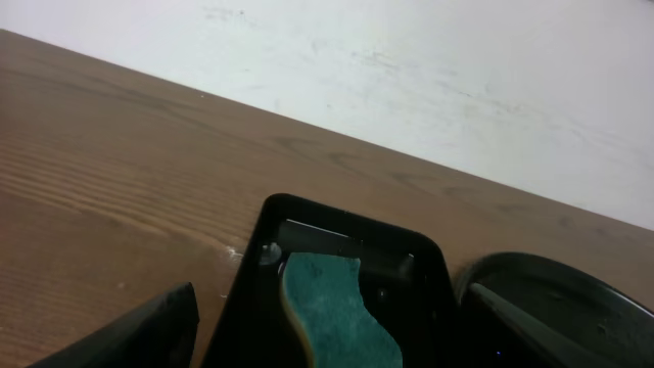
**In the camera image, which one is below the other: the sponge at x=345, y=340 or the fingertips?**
the sponge at x=345, y=340

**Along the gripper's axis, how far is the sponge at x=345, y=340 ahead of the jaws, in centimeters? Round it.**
9 cm

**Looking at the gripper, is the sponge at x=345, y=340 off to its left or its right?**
right

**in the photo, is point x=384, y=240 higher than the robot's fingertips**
yes

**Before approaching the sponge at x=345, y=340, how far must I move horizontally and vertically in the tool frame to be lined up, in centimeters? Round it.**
1 cm right and 13 cm down

